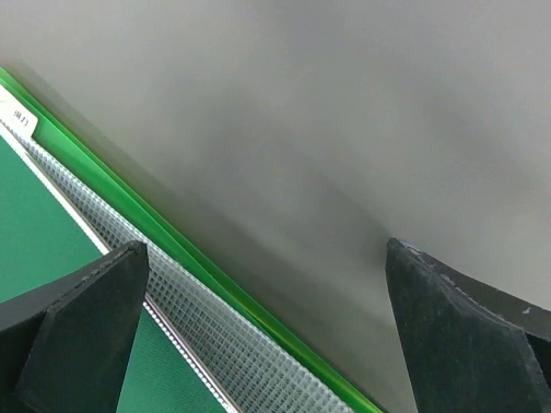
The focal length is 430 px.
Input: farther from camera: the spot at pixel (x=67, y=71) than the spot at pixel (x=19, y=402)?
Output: Yes
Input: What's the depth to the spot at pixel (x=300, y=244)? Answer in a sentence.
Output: Looking through the camera, the spot at pixel (x=300, y=244) is about 6.3 in away.
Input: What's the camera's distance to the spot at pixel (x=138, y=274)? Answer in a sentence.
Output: The camera sees the spot at pixel (x=138, y=274) at a depth of 5.5 in.
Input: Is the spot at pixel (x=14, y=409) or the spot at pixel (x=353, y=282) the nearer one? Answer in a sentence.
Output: Out of the spot at pixel (x=14, y=409) and the spot at pixel (x=353, y=282), closest to the camera is the spot at pixel (x=14, y=409).
